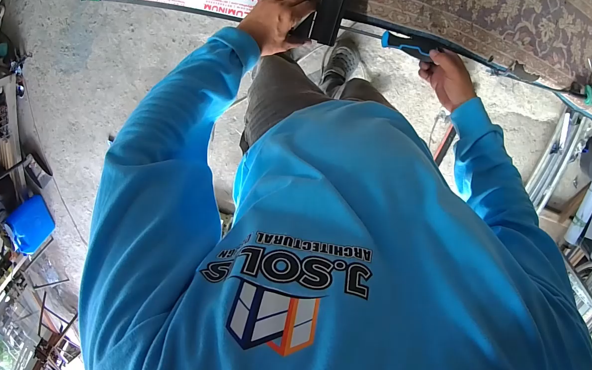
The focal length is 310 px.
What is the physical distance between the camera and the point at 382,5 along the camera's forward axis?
1.369ft

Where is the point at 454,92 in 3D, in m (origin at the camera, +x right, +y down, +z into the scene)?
(0.249, -0.141, 0.420)

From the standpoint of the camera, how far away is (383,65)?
1.164m

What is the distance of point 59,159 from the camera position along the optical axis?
1530mm

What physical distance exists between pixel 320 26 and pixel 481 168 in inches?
13.03

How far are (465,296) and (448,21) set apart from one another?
43.7cm

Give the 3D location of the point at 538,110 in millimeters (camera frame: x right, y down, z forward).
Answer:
(1205, -334, 1141)

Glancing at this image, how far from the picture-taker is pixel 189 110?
0.334 metres

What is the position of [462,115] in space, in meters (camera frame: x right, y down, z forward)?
(0.263, -0.106, 0.426)

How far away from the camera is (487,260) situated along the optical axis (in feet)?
0.696

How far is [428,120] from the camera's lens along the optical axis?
4.134 feet

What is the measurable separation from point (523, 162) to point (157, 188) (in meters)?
1.728

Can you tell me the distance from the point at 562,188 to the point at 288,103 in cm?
192.5

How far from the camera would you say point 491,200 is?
381mm

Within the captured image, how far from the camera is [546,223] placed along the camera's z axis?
1512mm

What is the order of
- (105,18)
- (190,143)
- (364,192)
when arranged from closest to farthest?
1. (364,192)
2. (190,143)
3. (105,18)

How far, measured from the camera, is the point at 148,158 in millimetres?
279

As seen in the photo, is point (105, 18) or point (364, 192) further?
point (105, 18)

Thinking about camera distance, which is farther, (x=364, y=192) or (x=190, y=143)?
(x=190, y=143)

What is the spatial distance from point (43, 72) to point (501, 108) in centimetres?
249.5

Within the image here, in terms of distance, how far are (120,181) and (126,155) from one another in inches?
1.56

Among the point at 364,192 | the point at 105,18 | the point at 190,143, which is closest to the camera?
the point at 364,192
